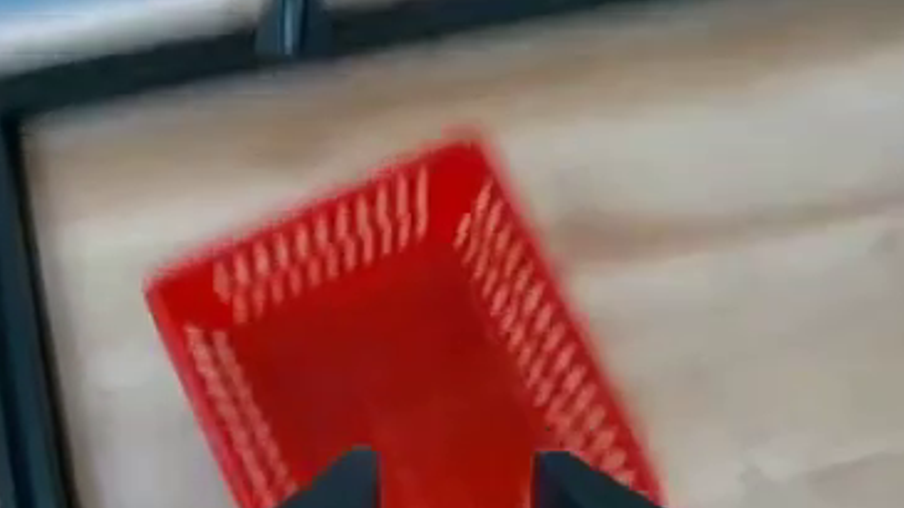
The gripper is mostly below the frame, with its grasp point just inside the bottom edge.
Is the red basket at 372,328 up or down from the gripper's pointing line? Down.
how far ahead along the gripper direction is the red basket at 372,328 7.2 inches.
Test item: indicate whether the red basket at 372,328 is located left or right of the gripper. Left.
